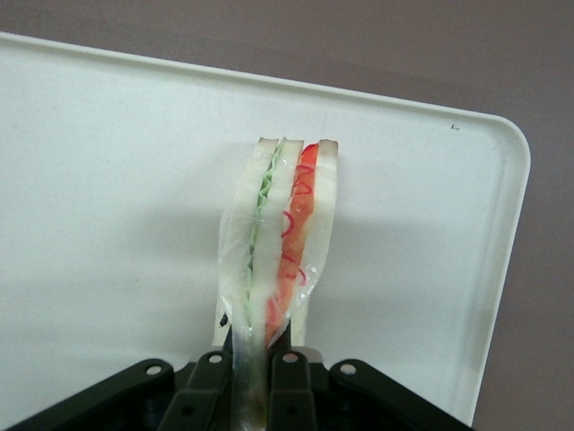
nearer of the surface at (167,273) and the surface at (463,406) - the surface at (167,273)
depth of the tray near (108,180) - 8.4 in
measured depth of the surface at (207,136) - 8.5 in
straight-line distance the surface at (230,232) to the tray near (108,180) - 4.6 in
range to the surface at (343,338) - 9.9 in
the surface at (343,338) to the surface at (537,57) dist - 9.3 in
